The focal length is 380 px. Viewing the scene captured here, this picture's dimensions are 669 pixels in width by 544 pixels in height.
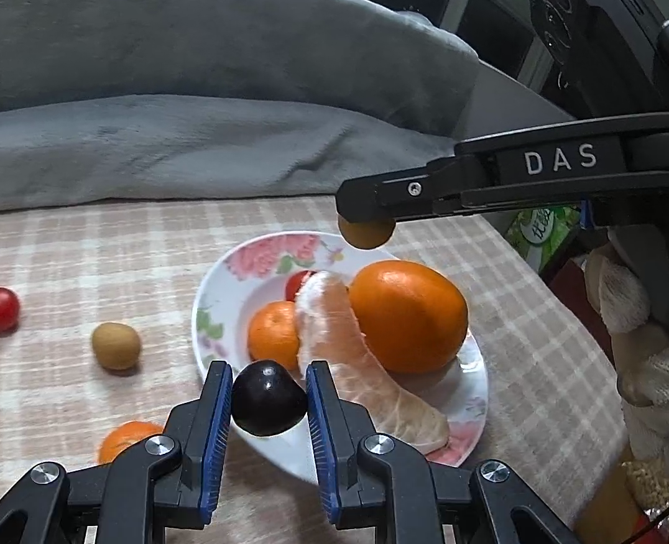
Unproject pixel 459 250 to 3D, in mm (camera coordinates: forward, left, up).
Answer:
(396, -135, 23)

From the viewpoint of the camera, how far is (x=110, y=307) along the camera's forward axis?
197 mm

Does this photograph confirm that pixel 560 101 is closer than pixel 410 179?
No

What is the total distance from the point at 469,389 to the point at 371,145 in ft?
0.866

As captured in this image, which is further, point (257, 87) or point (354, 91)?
point (354, 91)

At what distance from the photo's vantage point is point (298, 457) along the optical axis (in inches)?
5.83

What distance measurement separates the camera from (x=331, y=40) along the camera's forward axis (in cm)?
31.8

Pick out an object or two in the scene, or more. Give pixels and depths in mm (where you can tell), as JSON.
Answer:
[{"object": "dark plum", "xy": [267, 399], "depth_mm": 108}, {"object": "red tomato", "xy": [295, 285]}, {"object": "flowered plate", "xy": [214, 296], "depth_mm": 195}, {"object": "peeled pomelo segment", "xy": [357, 365], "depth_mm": 177}, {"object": "small mandarin", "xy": [273, 337], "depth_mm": 188}, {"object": "folded grey blanket", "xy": [127, 110], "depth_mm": 246}]

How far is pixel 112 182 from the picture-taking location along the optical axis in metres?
0.250

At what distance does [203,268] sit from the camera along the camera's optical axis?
0.248m

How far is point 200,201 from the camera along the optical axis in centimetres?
30.2

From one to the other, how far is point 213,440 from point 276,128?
0.988 ft

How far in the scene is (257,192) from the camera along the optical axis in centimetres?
32.7

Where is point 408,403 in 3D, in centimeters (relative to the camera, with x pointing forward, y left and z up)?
(17.7, -3.8, -6.4)

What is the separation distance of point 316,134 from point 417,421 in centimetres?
27.4

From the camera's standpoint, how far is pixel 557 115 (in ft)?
1.986

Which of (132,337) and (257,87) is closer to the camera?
(132,337)

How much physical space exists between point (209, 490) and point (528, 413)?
0.262 metres
